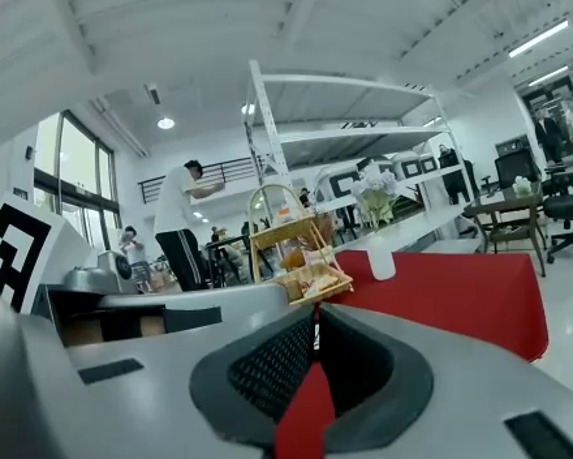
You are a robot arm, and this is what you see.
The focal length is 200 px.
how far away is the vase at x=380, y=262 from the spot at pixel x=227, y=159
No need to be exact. 6.3 m
